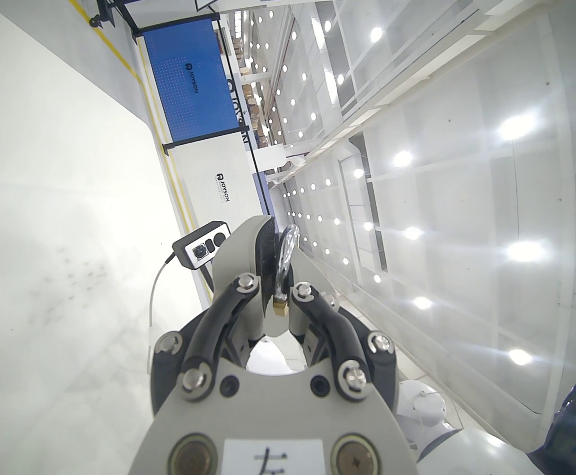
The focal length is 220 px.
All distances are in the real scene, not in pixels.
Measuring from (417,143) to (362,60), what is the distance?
1809mm

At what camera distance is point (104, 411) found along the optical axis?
0.738 ft

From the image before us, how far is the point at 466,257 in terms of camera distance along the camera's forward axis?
129.45 inches

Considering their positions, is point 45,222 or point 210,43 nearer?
point 45,222

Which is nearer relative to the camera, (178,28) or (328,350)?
(328,350)

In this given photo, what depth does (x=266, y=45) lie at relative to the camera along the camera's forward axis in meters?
5.547

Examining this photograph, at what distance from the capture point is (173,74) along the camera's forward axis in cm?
256.5

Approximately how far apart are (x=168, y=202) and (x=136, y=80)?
266.1 centimetres

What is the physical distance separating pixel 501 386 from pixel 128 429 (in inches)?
208.88

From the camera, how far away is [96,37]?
1544 mm

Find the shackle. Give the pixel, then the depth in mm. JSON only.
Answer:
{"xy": [281, 269], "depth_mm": 112}

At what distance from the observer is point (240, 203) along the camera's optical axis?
298.2cm

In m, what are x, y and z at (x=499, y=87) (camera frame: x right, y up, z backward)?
(2.659, 1.826, -2.303)

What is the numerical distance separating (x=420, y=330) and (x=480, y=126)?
397.1cm

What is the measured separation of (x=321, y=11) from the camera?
397.8 cm

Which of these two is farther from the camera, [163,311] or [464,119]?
[464,119]

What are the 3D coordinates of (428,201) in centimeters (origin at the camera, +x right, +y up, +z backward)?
(256.6, 62.3, -363.4)

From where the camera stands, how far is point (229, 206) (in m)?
2.956
